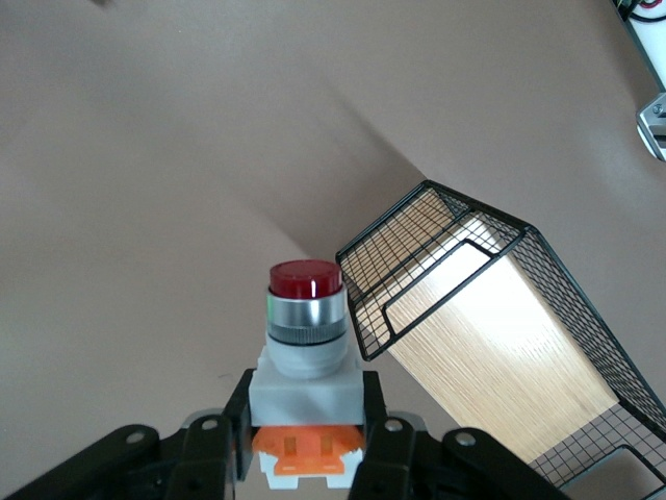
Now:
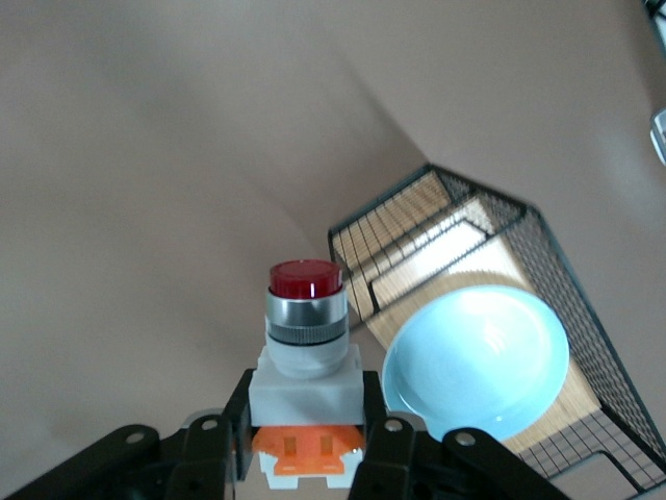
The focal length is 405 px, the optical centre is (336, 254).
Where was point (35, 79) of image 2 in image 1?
[44, 140]
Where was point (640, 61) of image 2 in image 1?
[619, 62]
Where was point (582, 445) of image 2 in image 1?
[604, 440]
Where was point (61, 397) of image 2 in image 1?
[92, 439]
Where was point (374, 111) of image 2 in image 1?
[368, 136]
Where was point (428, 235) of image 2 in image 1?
[434, 257]
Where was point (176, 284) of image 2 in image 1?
[193, 320]
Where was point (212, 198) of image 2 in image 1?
[221, 234]
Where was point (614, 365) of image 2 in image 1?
[625, 364]
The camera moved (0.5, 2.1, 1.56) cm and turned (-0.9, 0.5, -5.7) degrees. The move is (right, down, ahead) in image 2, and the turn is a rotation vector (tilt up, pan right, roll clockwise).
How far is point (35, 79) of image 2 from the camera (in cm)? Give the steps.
In image 1: (44, 140)
Lens distortion: small
Without the rotation = (44, 140) rotated by (0.9, -0.5, 5.7) degrees = (50, 103)
Parallax in y = 103 - 79 = 24 px
Pixels from centre = 103 - 254 = -151 px
Depth = (focal length * move down - pixels from centre * move ahead) / parallax = (405 * 2.1 - (-151) * 1.56) / 24 = (850.5 - (-235.56)) / 24 = 1086.06 / 24 = 45.3 cm
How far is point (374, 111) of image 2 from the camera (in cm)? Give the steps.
In image 1: (368, 136)
Lens distortion: small
Without the rotation = (368, 136) rotated by (0.9, -0.5, 5.7) degrees = (377, 133)
Parallax in y = 133 - 111 = 22 px
Pixels from centre = 133 - 254 = -121 px
Depth = (focal length * move down - pixels from centre * move ahead) / parallax = (405 * 2.1 - (-121) * 1.56) / 22 = (850.5 - (-188.76)) / 22 = 1039.26 / 22 = 47.2 cm
